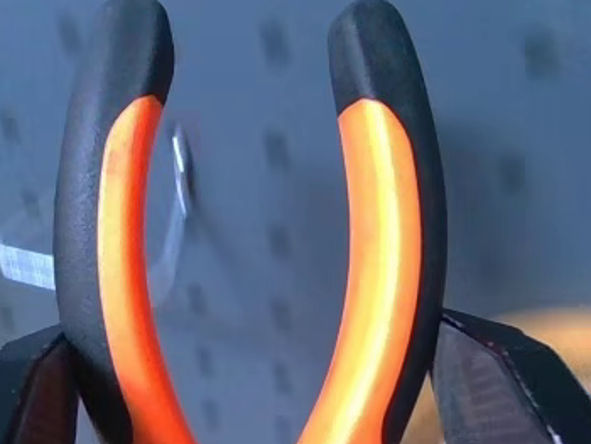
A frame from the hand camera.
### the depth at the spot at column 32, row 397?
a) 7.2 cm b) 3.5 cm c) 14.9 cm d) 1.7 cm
a

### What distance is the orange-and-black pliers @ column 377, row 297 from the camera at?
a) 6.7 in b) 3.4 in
b

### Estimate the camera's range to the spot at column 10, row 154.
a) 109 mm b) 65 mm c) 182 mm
c

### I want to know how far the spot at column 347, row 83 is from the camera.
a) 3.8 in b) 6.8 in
a

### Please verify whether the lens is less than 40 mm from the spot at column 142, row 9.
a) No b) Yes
a

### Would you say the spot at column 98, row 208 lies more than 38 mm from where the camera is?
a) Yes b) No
a

